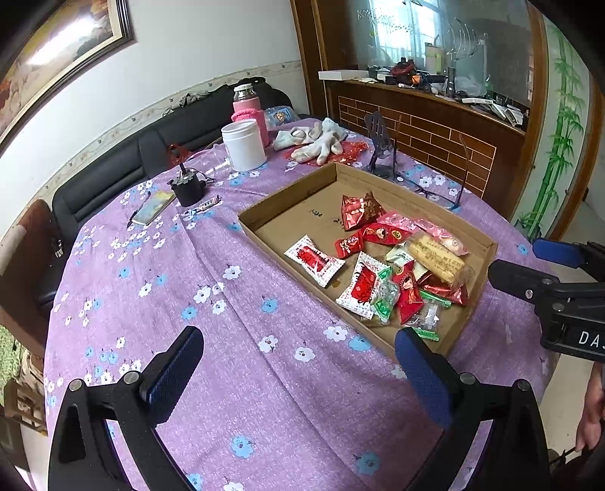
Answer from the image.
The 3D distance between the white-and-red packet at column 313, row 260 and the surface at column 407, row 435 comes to twenty-one centimetres.
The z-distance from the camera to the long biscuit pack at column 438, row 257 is twenty-two centimetres.
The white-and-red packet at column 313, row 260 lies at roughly twenty-seven centimetres from the camera.
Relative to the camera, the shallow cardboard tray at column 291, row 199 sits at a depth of thirty-six centimetres.
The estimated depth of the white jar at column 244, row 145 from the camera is forty-four centimetres.
